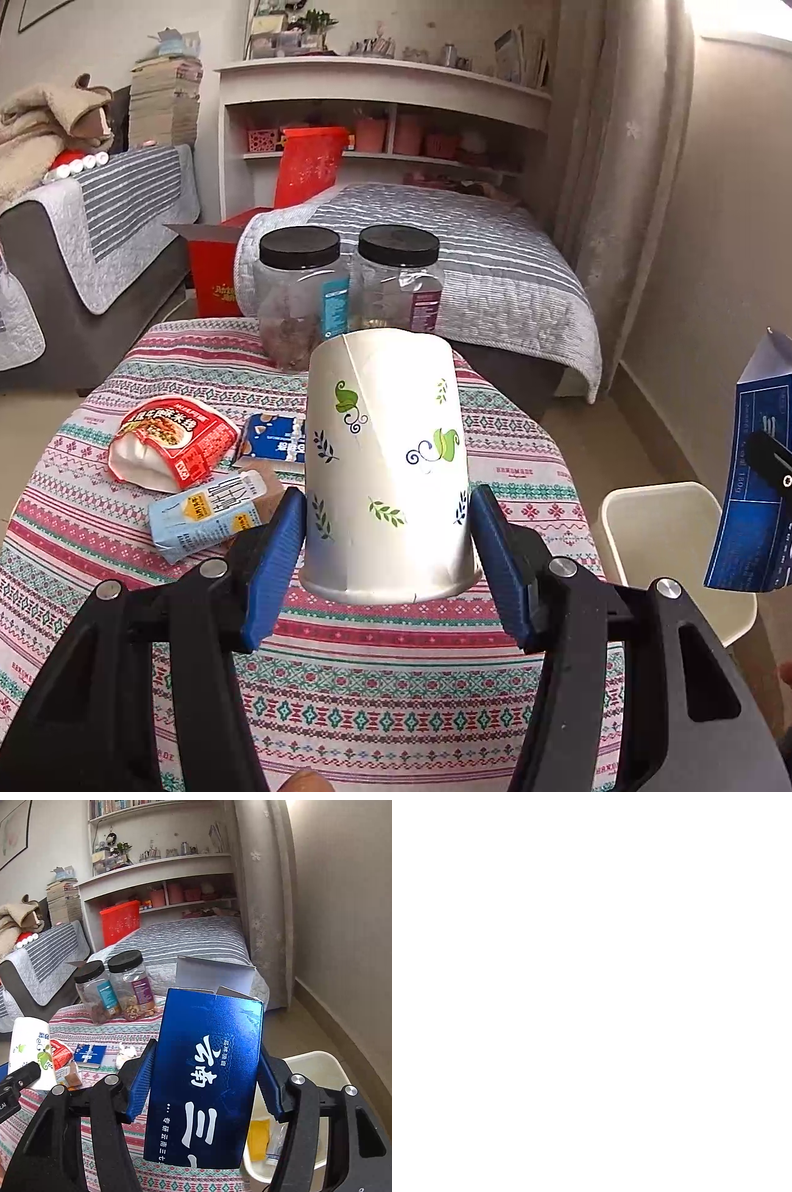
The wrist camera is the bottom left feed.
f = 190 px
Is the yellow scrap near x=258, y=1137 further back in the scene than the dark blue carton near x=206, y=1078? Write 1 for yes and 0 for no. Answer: 1
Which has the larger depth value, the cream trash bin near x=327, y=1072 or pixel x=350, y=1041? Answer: Pixel x=350, y=1041.
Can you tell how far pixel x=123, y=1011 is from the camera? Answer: Approximately 50.5 cm.
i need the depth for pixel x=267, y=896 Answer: Approximately 55.7 cm.
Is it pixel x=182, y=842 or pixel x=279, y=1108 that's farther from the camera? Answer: Pixel x=182, y=842.
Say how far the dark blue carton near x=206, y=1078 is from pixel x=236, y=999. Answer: Approximately 4.7 cm.
